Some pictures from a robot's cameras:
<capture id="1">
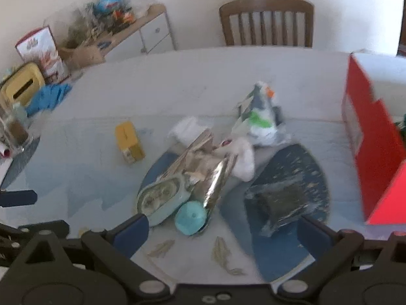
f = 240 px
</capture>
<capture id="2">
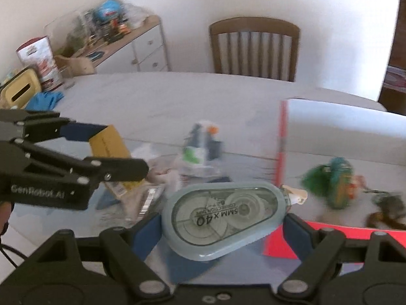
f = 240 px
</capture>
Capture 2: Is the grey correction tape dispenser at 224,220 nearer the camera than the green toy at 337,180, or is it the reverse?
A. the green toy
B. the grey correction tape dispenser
B. the grey correction tape dispenser
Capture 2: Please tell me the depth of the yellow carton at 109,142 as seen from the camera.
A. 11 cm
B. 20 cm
B. 20 cm
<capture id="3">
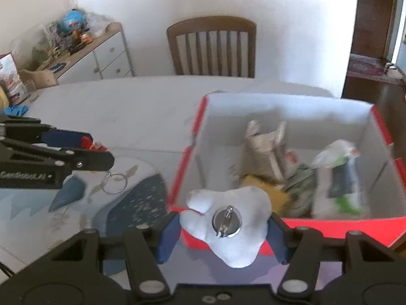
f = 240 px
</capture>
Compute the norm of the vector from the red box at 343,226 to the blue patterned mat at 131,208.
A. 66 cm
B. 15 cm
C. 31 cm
C. 31 cm
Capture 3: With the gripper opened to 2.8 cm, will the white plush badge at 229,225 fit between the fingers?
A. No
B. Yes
A. No
